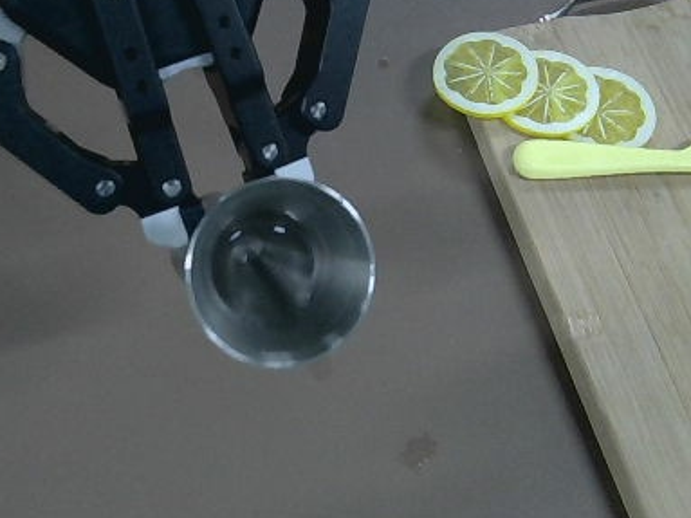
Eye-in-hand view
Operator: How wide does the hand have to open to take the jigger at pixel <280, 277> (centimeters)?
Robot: Approx. 5.1 cm.
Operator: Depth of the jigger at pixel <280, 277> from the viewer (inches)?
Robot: Approx. 9.5 in.
